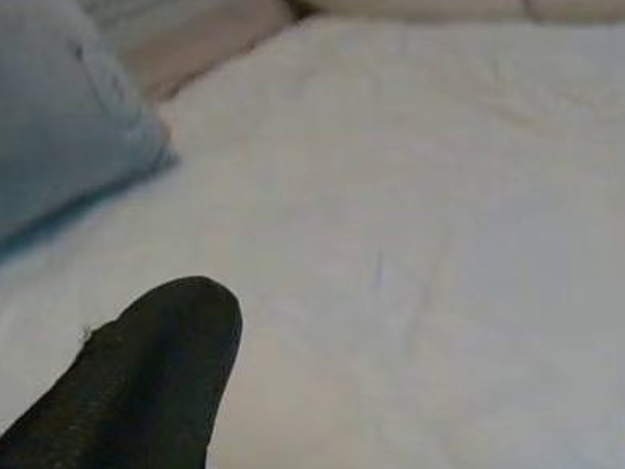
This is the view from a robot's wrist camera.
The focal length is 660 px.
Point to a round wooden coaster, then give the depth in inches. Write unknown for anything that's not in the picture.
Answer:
unknown
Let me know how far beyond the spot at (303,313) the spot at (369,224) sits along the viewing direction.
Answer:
4.1 inches.
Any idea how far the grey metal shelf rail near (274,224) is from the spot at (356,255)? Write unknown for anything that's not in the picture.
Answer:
unknown
